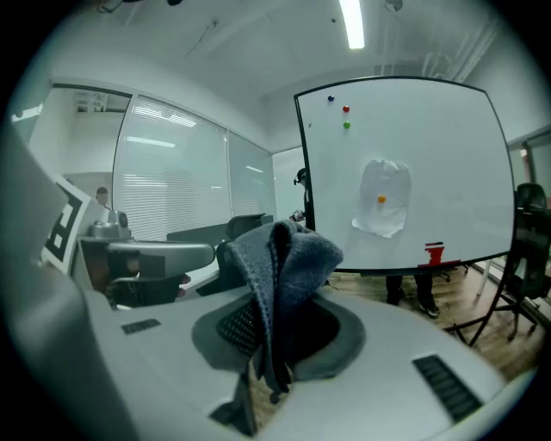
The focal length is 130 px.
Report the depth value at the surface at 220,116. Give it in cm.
Around 148.1 centimeters.
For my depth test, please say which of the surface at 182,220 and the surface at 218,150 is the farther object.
That would be the surface at 218,150.
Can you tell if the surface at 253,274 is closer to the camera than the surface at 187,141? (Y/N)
Y
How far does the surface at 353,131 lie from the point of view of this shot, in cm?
The depth is 44.4 centimeters.
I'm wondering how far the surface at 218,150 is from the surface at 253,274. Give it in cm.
About 192.5 centimeters.
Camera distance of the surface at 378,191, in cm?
I'd estimate 43.2 centimeters.
